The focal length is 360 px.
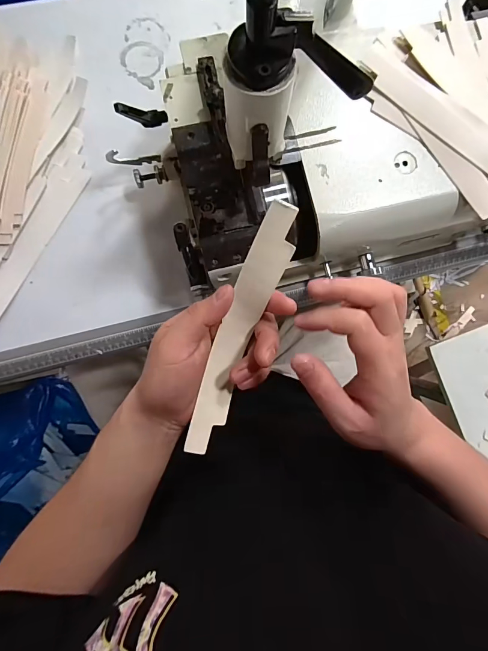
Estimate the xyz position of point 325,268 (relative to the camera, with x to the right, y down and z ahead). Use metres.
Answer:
(0.109, -0.078, 0.462)

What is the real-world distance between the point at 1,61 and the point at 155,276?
1.182ft

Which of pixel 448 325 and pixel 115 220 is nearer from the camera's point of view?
pixel 115 220

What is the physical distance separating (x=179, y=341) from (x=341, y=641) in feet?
0.978

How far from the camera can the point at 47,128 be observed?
487 mm

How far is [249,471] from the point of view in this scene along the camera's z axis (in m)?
0.388

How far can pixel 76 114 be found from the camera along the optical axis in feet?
1.624

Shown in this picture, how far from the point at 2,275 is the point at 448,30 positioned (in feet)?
2.031

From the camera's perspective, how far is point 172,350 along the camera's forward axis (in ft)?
0.925

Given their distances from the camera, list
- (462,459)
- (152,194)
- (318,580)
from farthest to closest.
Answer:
(152,194), (318,580), (462,459)

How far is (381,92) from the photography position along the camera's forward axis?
1.165 ft

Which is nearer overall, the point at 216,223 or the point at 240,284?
the point at 240,284

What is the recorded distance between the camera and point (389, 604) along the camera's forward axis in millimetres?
334

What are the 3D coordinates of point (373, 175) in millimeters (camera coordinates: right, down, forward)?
(142, -166, 368)

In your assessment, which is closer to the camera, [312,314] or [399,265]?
[312,314]

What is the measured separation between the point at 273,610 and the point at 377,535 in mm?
115

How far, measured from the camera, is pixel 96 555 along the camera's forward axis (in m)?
0.323

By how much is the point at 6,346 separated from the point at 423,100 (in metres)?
0.592

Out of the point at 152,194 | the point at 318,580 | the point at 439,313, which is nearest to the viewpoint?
the point at 318,580

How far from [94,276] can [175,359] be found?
0.286 meters

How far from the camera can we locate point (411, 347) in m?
1.233

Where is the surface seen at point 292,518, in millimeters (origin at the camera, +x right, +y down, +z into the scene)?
(51, 189, 380)

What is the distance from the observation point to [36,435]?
0.987 m
